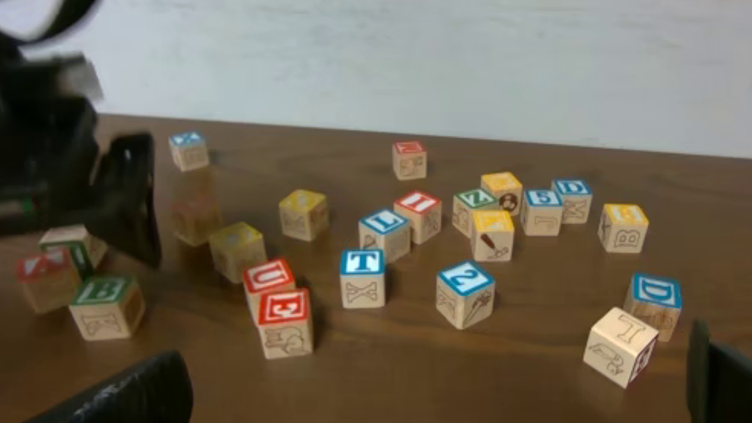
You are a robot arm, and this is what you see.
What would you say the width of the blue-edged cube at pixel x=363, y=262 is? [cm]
3.0 centimetres
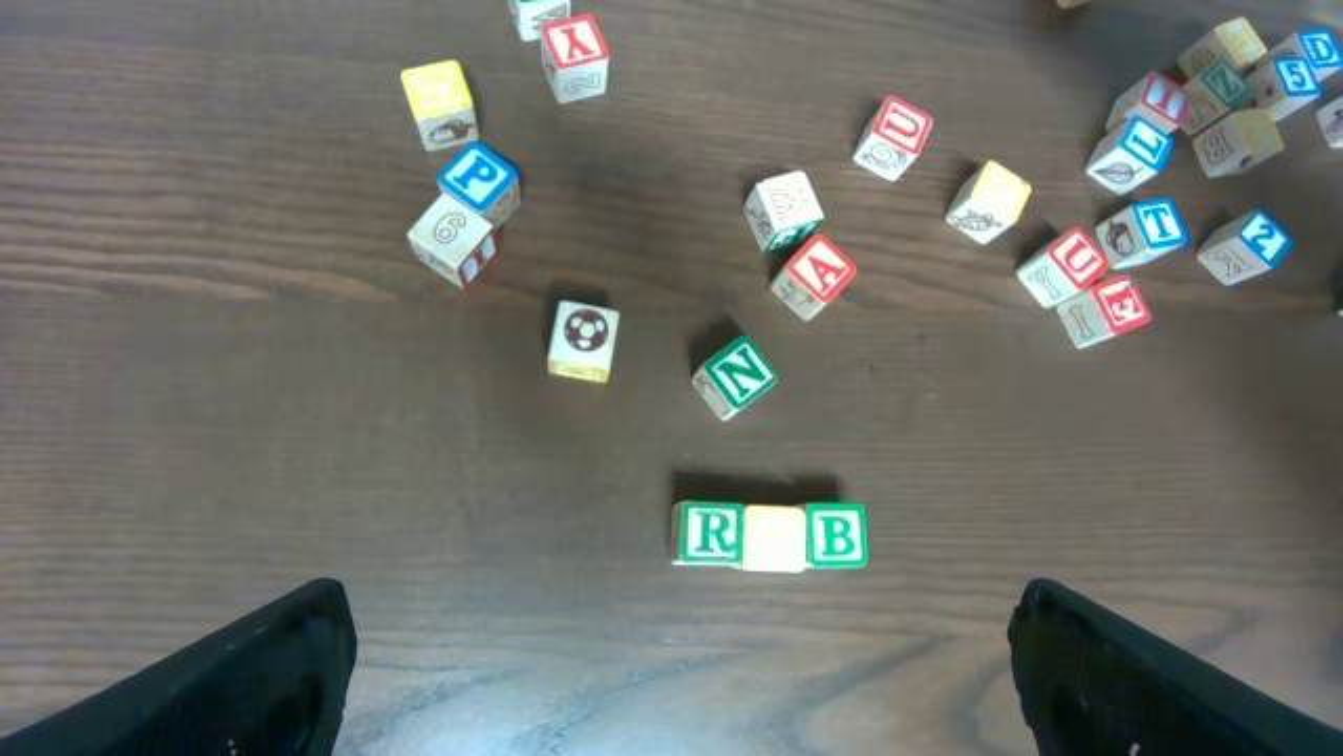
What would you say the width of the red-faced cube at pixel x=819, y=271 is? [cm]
4.0 centimetres
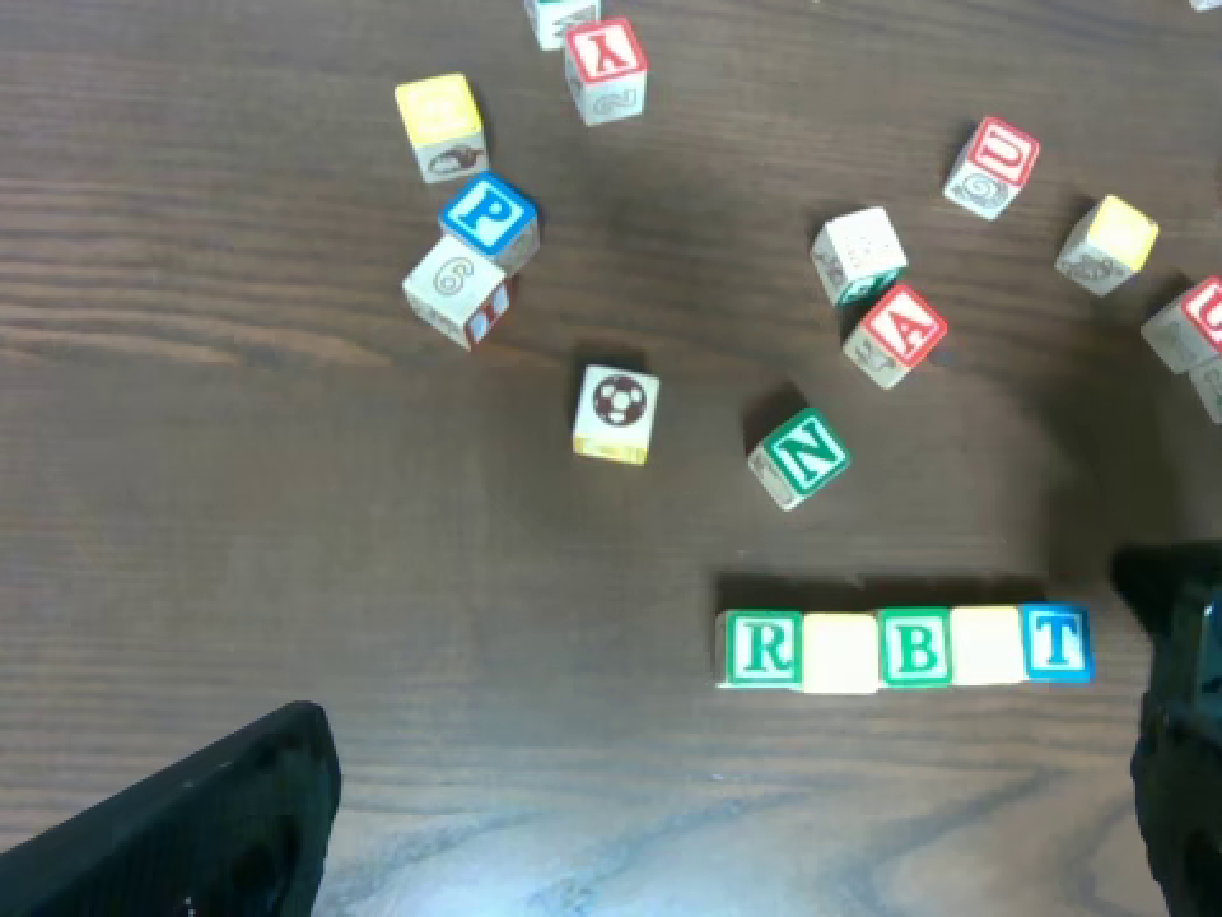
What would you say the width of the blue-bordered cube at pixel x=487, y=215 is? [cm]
3.7 centimetres
